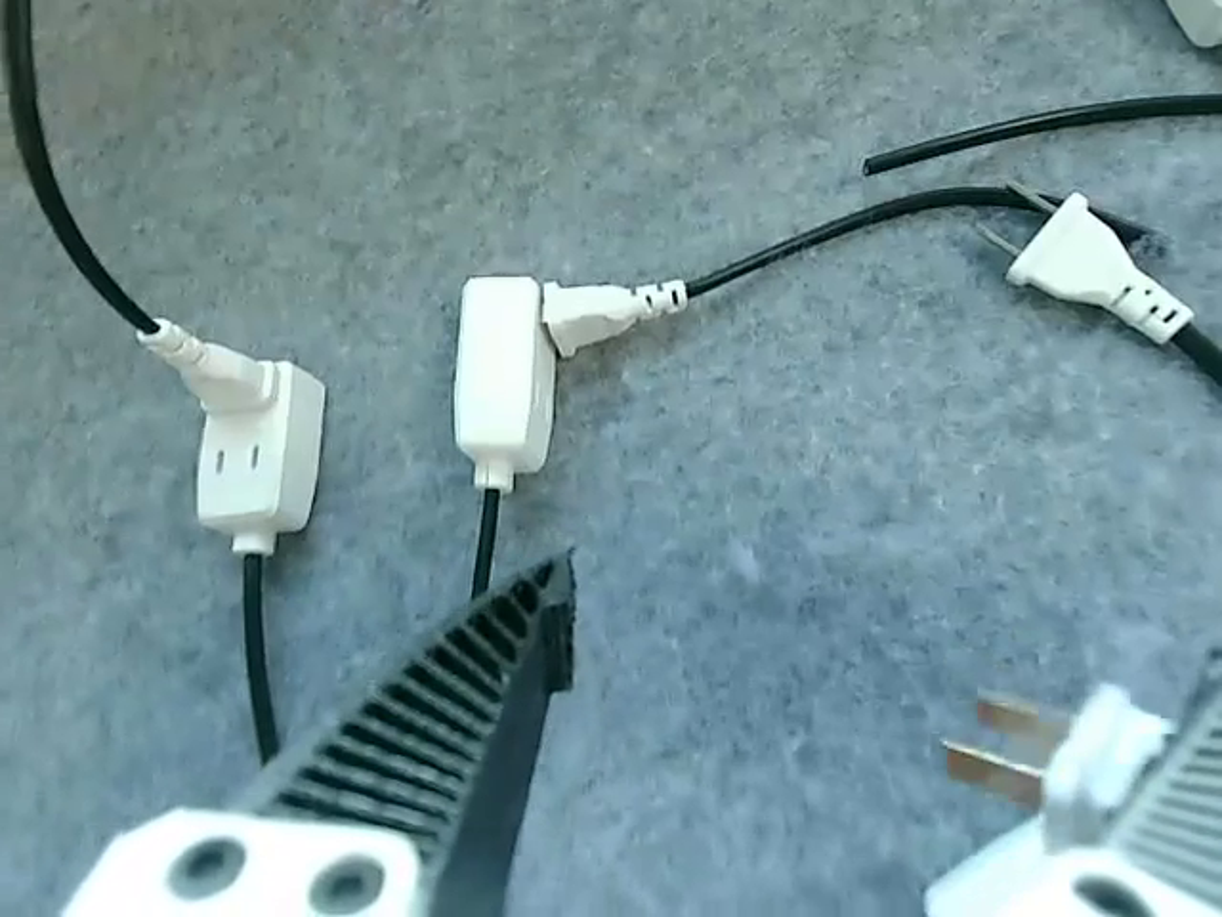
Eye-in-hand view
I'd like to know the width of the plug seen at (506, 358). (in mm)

25 millimetres

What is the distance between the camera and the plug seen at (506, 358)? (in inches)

8 inches

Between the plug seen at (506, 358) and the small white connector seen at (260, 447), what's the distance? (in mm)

76 millimetres

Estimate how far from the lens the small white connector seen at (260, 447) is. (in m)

0.23 metres

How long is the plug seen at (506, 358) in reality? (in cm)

5 centimetres

